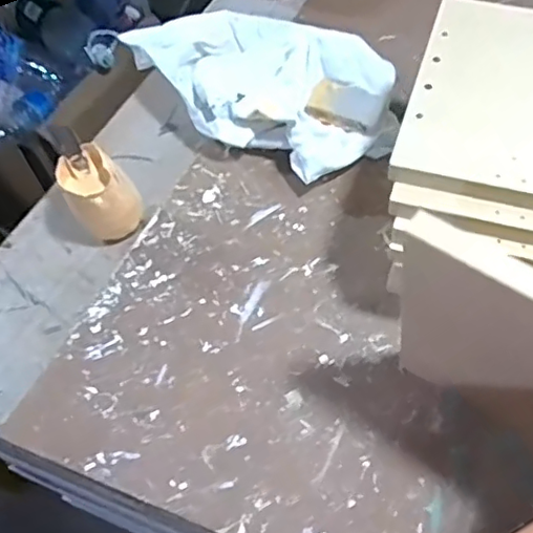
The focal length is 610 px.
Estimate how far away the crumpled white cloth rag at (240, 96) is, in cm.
62.9
